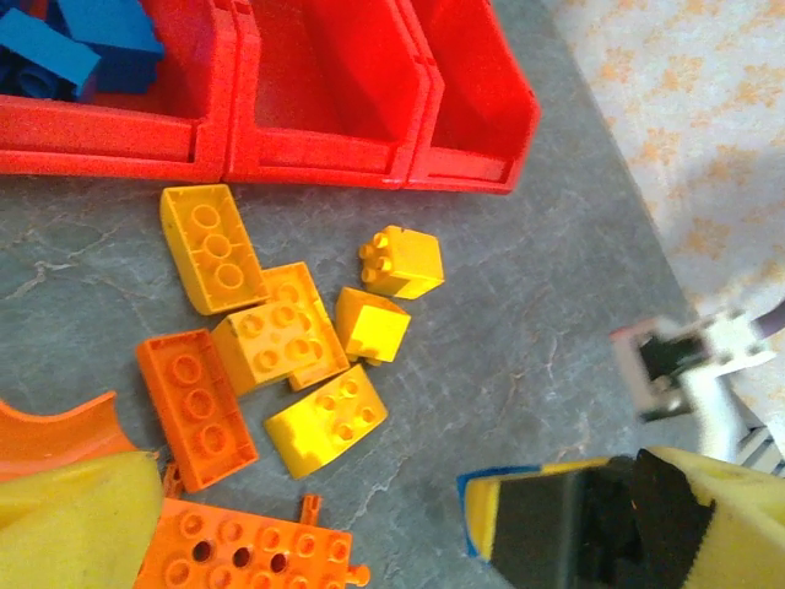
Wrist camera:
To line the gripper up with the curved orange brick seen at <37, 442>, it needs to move one hundred twenty-three millimetres left.
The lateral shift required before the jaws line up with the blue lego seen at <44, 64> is one hundred thirty-five millimetres left.
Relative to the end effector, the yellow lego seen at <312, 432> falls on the left.
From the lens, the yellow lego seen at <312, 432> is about two hundred twenty-six millimetres away.
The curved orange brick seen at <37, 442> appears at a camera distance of one hundred sixty-six millimetres.
